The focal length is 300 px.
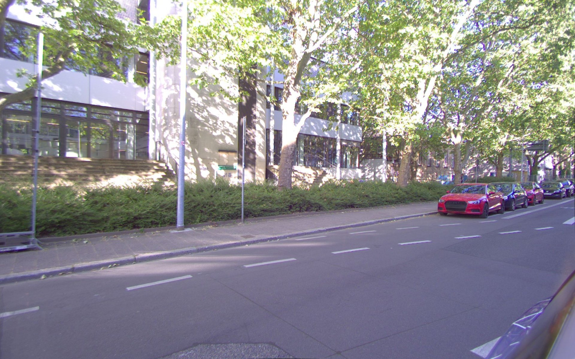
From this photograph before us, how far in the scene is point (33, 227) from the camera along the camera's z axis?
6.37 meters

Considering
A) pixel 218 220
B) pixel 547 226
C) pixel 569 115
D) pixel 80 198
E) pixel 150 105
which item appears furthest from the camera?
pixel 569 115

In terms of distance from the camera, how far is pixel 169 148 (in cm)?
1656

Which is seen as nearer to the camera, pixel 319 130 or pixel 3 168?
pixel 3 168

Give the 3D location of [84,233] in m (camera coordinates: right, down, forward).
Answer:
(-4.57, 1.26, 6.81)

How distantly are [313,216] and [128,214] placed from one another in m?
6.01

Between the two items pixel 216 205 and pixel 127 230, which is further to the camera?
pixel 216 205

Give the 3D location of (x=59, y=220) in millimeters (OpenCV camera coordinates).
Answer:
(-4897, 926, 6494)

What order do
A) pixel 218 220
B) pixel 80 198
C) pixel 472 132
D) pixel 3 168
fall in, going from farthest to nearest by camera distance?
1. pixel 472 132
2. pixel 3 168
3. pixel 218 220
4. pixel 80 198

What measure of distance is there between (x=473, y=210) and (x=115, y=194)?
1277 centimetres

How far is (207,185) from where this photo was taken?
10.4m

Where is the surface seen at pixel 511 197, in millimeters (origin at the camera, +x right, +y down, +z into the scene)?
(11505, 1035, 15024)

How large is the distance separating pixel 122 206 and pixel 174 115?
984 cm

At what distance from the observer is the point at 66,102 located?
1711 centimetres

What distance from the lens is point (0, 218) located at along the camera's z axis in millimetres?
5966

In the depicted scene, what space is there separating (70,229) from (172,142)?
33.9ft

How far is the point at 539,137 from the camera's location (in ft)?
129

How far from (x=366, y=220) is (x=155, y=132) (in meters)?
13.2

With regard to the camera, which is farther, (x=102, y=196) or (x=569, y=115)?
(x=569, y=115)

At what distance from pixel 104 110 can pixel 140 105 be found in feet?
16.7

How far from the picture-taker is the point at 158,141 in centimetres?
1674

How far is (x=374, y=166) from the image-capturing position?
43741 mm

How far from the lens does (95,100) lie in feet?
58.5
